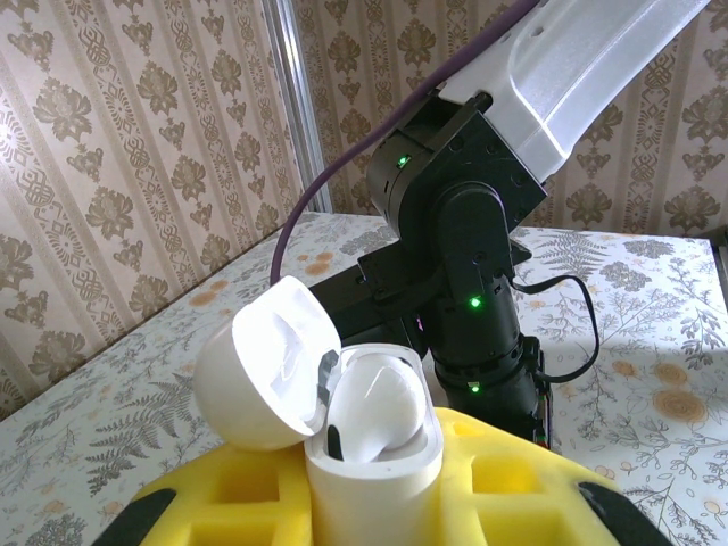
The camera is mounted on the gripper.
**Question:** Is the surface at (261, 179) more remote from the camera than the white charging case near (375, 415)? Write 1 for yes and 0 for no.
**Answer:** 1

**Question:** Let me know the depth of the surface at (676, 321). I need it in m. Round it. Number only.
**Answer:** 0.48

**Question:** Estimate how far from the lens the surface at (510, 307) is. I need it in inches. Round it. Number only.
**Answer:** 10

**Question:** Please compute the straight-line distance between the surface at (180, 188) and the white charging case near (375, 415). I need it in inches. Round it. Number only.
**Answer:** 28

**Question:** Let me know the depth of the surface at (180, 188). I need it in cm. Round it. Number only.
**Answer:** 69

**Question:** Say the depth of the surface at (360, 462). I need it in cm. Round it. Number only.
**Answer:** 6

